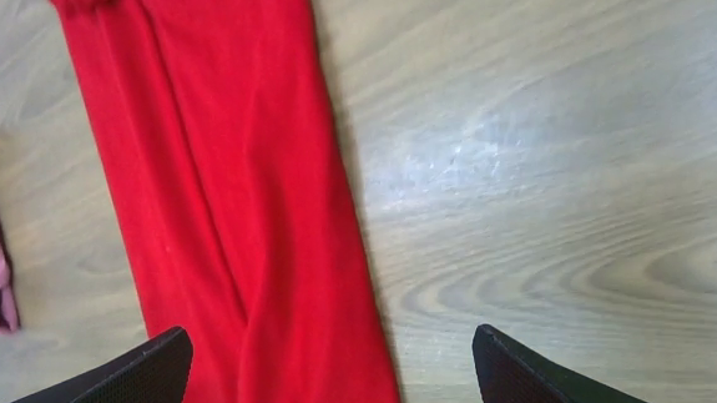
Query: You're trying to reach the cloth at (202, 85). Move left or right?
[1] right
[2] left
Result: 2
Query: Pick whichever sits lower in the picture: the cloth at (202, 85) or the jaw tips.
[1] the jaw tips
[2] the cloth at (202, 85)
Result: 1
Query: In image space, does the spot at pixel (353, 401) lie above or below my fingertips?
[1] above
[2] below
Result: 2
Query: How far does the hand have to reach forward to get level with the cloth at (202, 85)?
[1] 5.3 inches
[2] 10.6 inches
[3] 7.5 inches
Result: 3
